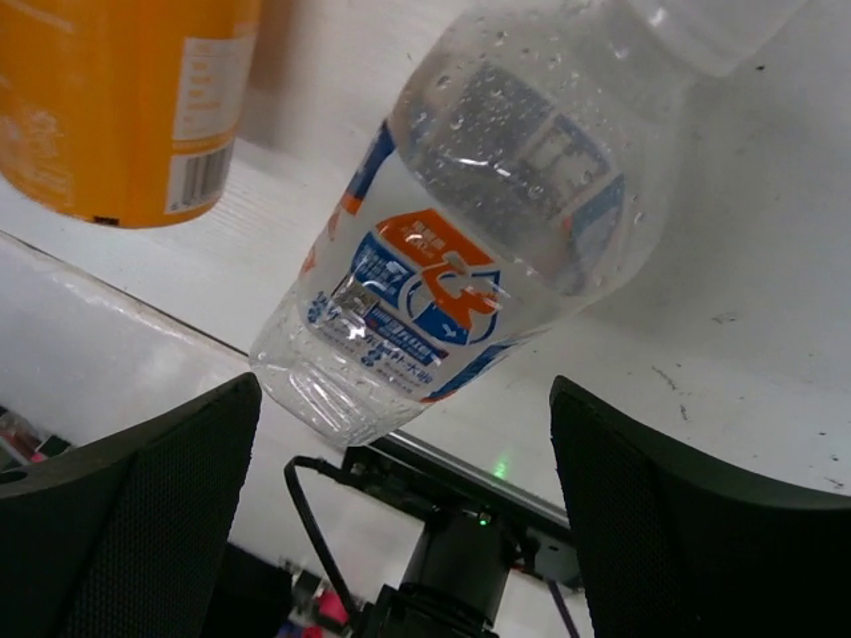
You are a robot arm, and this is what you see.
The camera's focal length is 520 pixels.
Q: How far must the arm move sideways so the gripper is aligned with the orange bottle? Measure in inches. Digits only. Use signs: + is left.
A: +2.5
Q: Give the along-axis distance from the fingertip plane to the orange bottle. Measure in inches. Digits only.
A: 1.4
